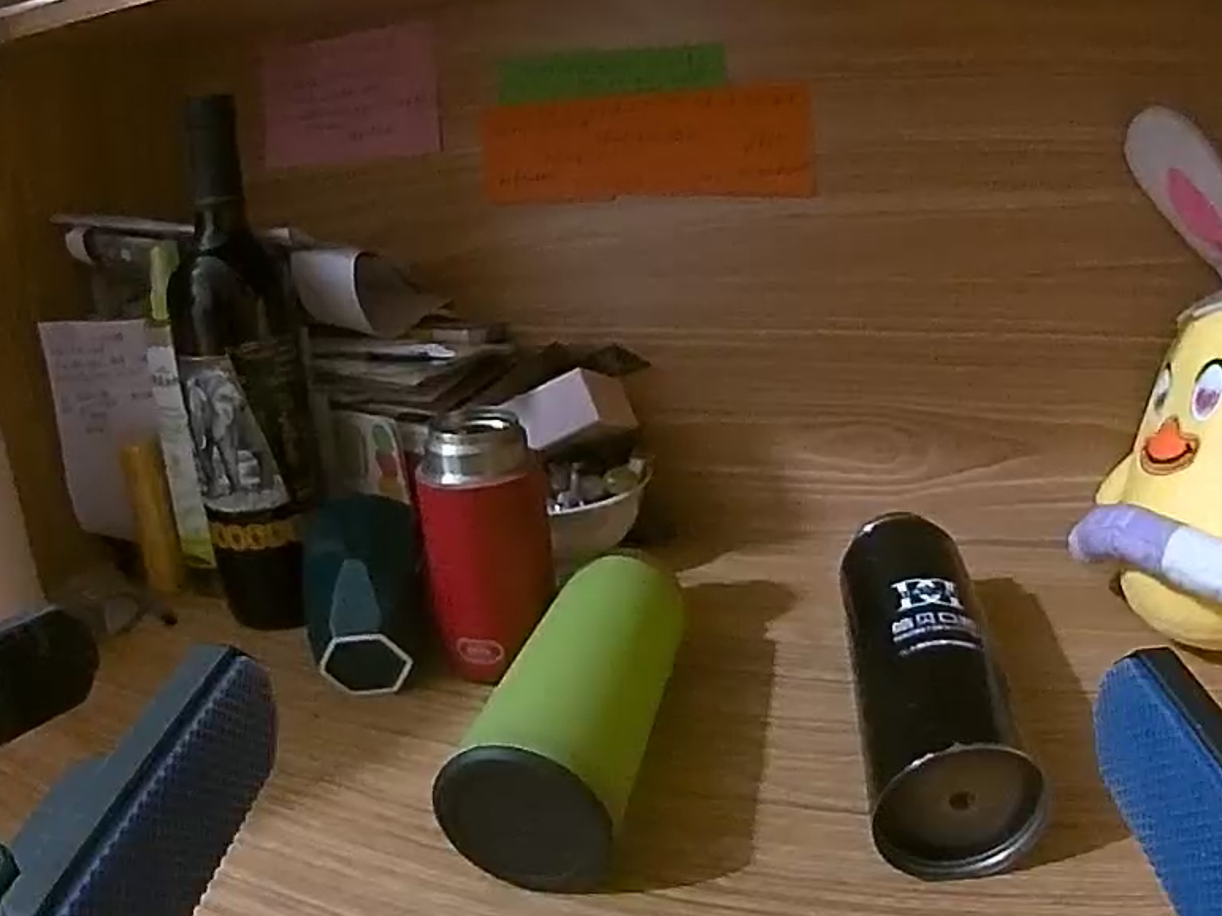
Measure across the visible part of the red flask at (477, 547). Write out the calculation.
Physical size: about 6.0 cm
Edge pixels: (425, 553), (549, 540)
Apparent size = sqrt((549 - 425)^2 + (553 - 540)^2) = 125 px
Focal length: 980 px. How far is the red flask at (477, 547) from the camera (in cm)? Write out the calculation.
Distance = focal length * physical size / apparent size = 980 * 6.0 / 125 = 47.0 cm
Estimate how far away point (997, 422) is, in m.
0.560
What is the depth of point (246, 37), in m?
0.607
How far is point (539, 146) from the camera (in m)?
0.592
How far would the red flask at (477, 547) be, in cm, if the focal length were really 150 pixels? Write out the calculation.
Distance = focal length * physical size / apparent size = 150 * 6.0 / 125 = 7.2 cm
